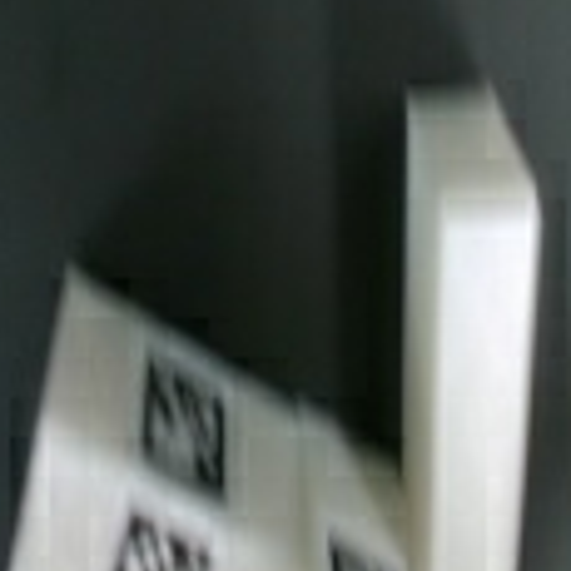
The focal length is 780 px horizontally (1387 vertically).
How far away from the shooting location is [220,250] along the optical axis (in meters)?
0.190

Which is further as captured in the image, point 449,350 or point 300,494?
point 300,494

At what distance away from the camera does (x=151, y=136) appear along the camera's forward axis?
0.181 metres

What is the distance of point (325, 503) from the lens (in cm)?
18.8

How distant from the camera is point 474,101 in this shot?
0.182 metres

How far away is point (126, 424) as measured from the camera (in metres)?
0.170

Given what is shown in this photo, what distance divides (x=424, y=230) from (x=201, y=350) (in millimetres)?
60

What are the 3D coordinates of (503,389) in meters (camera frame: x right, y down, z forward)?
(0.047, 0.013, 0.168)

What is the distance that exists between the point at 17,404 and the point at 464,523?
4.30 inches

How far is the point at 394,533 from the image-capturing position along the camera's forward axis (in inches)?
7.68

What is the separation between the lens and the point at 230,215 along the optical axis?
18.7 centimetres

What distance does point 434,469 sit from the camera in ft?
0.567

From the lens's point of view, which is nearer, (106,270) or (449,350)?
(449,350)

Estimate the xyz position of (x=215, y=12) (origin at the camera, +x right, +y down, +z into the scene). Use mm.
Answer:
(-15, -34, 174)

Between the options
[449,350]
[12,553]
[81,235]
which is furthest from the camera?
[12,553]

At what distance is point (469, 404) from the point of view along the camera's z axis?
169 mm

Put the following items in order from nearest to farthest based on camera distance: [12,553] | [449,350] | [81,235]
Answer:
[449,350] < [81,235] < [12,553]

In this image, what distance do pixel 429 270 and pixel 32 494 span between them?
88 mm

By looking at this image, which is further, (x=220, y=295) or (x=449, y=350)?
(x=220, y=295)

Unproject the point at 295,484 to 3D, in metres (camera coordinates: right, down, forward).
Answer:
(0.002, 0.027, 0.188)

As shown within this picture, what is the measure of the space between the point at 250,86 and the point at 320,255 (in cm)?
3.0

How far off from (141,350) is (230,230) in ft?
0.087

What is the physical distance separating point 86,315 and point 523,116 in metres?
0.106
